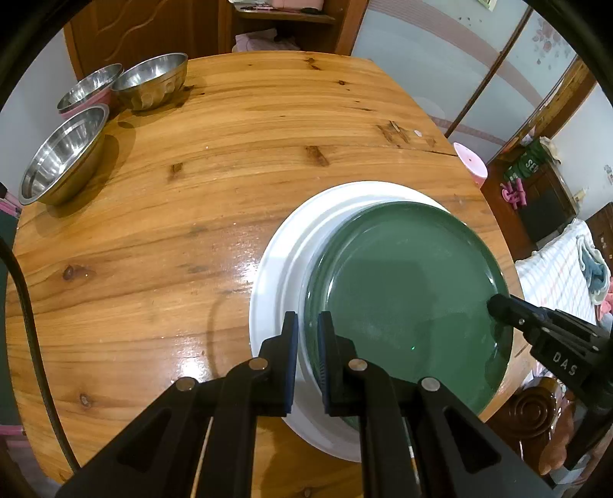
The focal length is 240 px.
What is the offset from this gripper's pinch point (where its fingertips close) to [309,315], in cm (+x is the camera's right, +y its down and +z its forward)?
(0.3, -0.3, 0.1)

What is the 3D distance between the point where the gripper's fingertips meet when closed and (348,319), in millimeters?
28

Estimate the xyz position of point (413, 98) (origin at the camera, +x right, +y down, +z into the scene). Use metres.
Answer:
(0.474, -0.707, 0.771)

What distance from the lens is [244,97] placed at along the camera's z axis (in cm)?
24.4

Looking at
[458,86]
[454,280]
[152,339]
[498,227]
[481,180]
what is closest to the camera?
[152,339]

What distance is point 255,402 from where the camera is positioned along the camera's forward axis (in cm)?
6.4

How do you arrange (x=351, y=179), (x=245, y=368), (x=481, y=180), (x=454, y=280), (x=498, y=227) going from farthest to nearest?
(x=481, y=180) → (x=498, y=227) → (x=351, y=179) → (x=454, y=280) → (x=245, y=368)

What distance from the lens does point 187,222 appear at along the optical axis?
17.2 centimetres

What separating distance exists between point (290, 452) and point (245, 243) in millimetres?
159

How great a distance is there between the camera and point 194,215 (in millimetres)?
175

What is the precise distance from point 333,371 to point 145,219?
18.7 cm

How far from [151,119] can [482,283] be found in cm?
40.1

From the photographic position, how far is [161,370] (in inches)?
5.10

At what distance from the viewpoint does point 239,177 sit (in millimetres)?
195

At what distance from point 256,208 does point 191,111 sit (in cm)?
17.7

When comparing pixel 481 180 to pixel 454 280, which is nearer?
pixel 454 280

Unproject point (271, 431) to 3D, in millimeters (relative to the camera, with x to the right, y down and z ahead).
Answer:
(-22, 116, 128)

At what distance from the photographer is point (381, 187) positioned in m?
0.19

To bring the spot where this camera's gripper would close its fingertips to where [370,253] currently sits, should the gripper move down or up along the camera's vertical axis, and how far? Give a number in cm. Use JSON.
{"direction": "up", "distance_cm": 3.9}

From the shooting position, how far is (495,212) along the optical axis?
4.200 ft

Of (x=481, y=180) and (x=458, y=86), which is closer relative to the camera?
(x=458, y=86)

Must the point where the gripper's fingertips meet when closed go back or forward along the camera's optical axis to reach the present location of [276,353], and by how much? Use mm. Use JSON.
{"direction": "back", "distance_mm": 45}

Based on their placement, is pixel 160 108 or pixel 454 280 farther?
pixel 160 108

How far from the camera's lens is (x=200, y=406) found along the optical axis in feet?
0.20

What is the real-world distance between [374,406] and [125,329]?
0.568 feet

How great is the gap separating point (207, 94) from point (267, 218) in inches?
8.74

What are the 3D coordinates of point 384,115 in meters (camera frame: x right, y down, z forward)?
(0.112, -0.204, 0.274)
